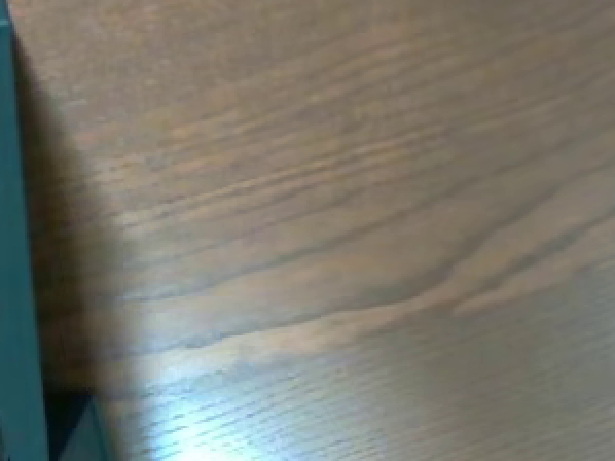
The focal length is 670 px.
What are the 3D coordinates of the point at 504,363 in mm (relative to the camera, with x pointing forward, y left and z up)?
(334, -99, -66)

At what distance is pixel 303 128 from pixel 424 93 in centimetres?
6.0

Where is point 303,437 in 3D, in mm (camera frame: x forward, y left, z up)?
(325, 2, -99)

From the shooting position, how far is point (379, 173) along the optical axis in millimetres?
313

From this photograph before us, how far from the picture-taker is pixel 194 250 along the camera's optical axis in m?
0.306

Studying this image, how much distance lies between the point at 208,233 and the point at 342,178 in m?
0.067

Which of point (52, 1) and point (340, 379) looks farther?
point (340, 379)

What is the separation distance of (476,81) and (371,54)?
5.2 centimetres

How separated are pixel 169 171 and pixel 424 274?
12.9 centimetres

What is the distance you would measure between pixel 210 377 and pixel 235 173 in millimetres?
96

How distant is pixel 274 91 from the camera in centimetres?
30.2

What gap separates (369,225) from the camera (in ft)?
1.035

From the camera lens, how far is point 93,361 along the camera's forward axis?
0.307 meters

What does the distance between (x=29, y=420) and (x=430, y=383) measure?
18.5 centimetres

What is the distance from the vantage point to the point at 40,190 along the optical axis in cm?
29.4

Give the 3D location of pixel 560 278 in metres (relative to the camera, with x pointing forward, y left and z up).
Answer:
(0.332, -0.126, -0.024)

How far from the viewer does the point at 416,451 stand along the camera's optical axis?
1.095ft

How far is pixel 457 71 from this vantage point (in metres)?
0.311

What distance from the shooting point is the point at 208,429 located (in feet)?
1.044

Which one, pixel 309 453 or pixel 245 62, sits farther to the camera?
pixel 309 453

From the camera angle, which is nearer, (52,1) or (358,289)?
(52,1)
